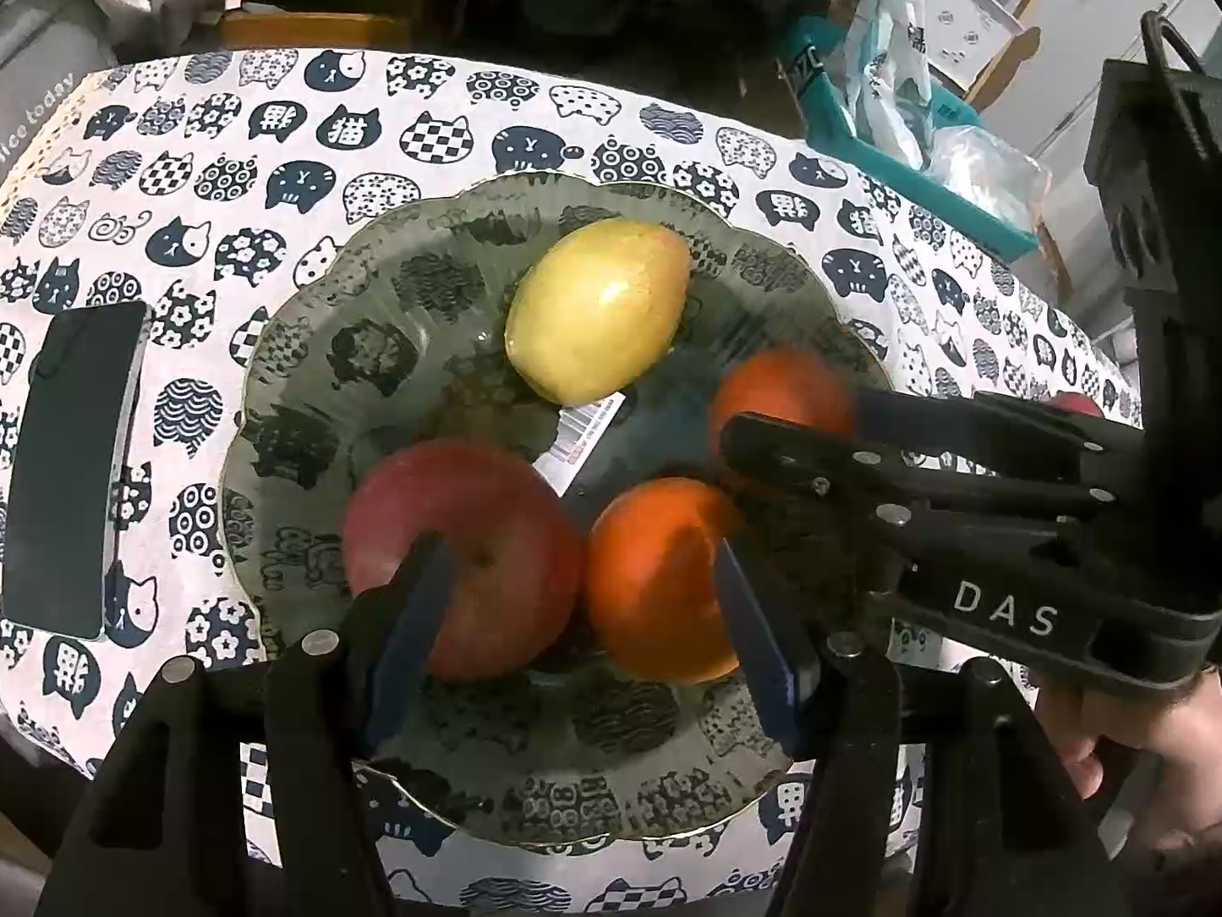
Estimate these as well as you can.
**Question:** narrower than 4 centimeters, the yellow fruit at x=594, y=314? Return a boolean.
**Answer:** false

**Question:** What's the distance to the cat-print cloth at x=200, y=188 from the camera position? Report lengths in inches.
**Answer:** 8.4 inches

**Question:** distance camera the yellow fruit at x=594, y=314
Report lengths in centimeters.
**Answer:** 17.4 centimeters

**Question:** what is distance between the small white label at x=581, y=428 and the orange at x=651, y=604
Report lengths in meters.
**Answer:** 0.096 meters

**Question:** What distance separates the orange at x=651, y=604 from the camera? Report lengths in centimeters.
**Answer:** 13.2 centimeters

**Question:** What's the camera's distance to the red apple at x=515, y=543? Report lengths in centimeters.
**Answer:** 13.5 centimeters

